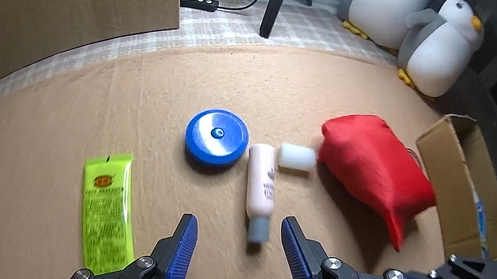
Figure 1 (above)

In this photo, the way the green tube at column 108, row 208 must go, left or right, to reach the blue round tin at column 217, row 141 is right.
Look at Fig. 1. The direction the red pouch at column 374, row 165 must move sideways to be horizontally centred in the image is left.
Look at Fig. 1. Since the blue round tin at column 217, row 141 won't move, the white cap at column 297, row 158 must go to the left in the image to meet it.
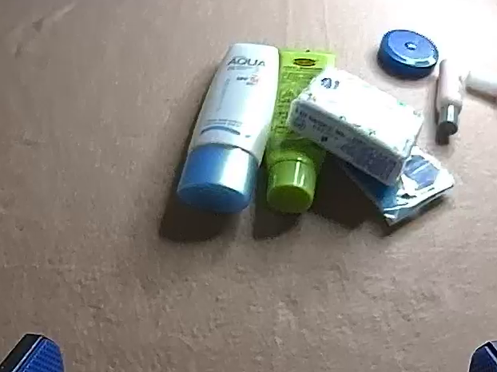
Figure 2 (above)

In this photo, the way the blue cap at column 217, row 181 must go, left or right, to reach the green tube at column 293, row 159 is right.
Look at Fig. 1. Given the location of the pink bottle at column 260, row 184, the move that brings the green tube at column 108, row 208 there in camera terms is 11 cm right, 2 cm up and 2 cm forward.
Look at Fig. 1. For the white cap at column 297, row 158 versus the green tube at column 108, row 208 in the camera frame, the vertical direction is up.
